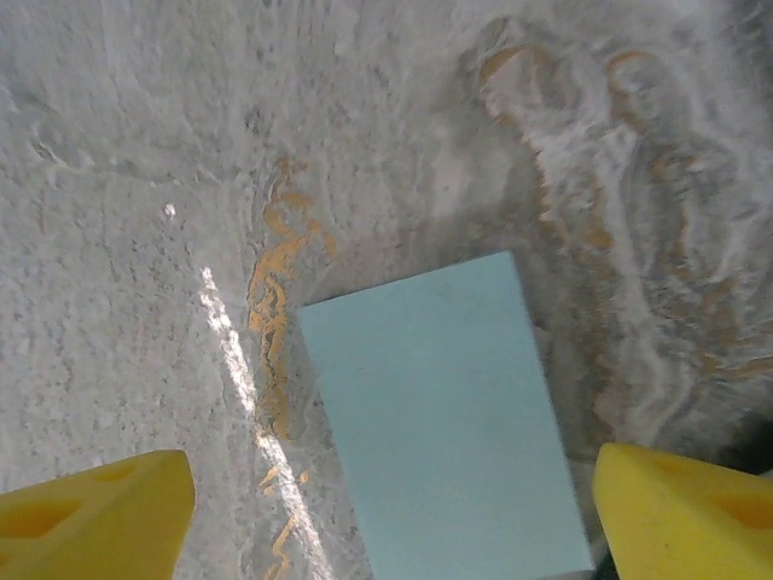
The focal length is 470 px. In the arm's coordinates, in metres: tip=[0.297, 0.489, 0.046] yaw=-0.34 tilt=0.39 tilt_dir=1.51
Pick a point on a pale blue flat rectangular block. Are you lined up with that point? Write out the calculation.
Pale blue flat rectangular block: pixel (441, 423)
Spot straight below the gripper: (403, 429)
Gap right in the picture ≈ 0.009 m
Gap up in the picture ≈ 0.001 m
Picture right, in the arm's axes = (cos(yaw), sin(yaw)) = (cos(-0.34), sin(-0.34)) = (0.943, -0.333)
Picture up, in the arm's axes = (-sin(yaw), cos(yaw)) = (0.333, 0.943)
Move = gap right × picture right + gap up × picture up = 0.009 × (0.943, -0.333) + 0.001 × (0.333, 0.943) = (0.009, -0.002) m
Goal = tip + move = (0.297, 0.489) + (0.009, -0.002) = (0.306, 0.487) m
Length of the move = √(0.009² + (-0.002)²) = 0.009 m
Lined up (within 0.02 m)? 0.009 < 0.02, so yes
